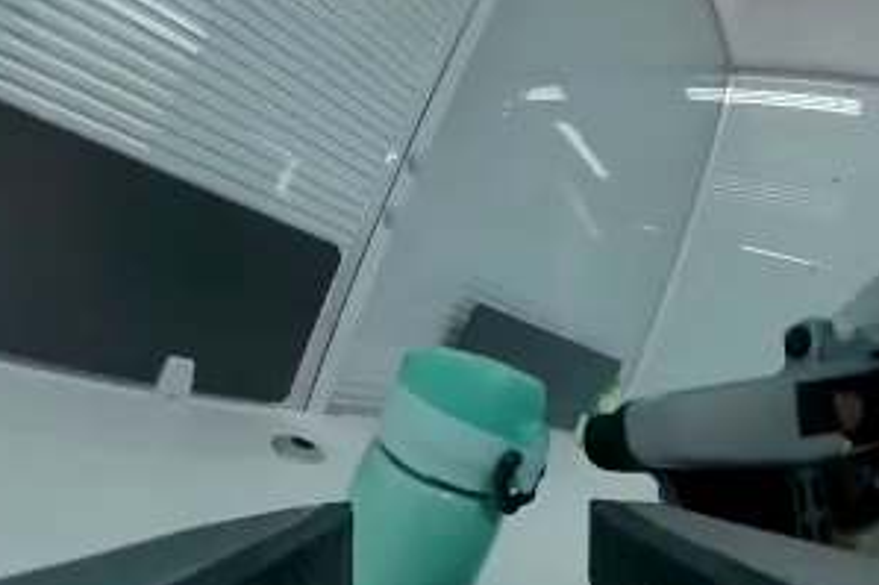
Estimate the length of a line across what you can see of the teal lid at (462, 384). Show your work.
Actual span ~ 5.5 cm
Edges: (404, 359), (542, 418)
Apparent span = sqrt((542 - 404)**2 + (418 - 359)**2) = 150 px
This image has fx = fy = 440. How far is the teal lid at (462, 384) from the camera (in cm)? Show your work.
Distance from the camera = focal length * actual span / apparent span = 440 * 5.5 / 150 = 16.1 cm
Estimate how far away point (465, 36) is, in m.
0.68
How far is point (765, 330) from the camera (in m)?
1.37
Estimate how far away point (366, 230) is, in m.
0.66
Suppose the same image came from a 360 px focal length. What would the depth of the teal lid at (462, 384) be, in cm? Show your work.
Distance from the camera = focal length * actual span / apparent span = 360 * 5.5 / 150 = 13.2 cm
